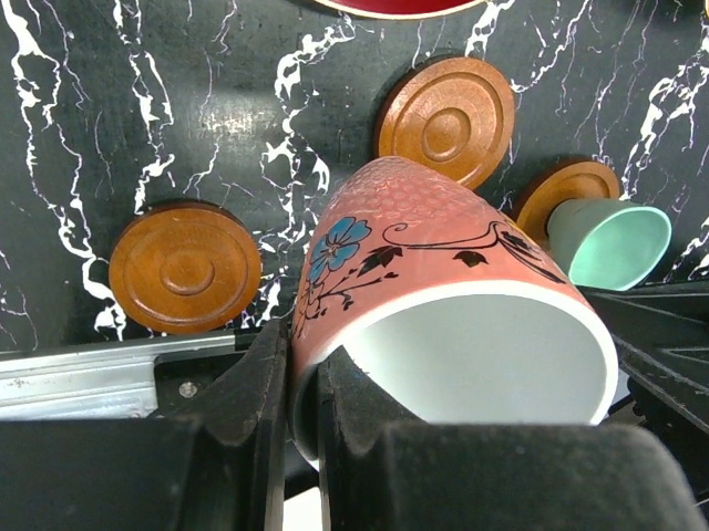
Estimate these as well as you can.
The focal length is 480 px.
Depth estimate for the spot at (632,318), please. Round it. 7 inches.
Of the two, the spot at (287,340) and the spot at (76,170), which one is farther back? The spot at (76,170).
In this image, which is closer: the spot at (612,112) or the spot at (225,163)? The spot at (225,163).
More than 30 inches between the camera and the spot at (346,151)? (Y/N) N.
